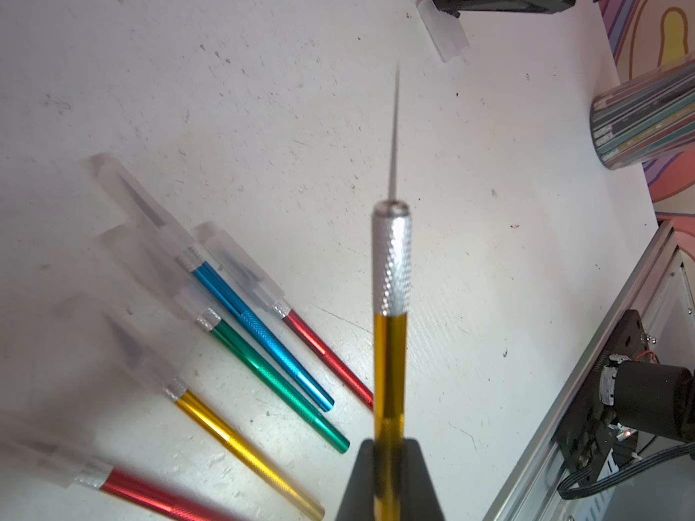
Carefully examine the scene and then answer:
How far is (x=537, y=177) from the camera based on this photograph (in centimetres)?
29.1

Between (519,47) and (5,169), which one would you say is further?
(519,47)

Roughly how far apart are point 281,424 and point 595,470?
30.3cm

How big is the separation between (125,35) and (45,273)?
0.10 m

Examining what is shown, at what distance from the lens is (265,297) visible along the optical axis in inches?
6.40

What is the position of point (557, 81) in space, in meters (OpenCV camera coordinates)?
(0.211, -0.168, 0.319)

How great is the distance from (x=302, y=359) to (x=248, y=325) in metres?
0.03

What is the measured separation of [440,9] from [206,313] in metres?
0.25

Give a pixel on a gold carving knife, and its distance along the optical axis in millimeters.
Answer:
(392,339), 77 millimeters

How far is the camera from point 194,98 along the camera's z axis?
0.17 metres

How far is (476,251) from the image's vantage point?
24.5 cm

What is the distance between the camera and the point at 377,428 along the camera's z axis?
0.09 metres

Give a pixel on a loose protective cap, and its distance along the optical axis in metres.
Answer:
(445, 29), 0.248 metres

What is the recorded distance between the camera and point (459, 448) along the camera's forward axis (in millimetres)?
223

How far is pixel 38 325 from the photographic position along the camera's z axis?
13.4 centimetres

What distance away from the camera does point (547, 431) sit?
10.57 inches

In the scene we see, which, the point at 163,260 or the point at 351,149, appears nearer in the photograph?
the point at 163,260

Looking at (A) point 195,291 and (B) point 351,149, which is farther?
(B) point 351,149

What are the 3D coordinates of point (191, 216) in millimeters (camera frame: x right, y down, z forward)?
(-68, -18, 160)
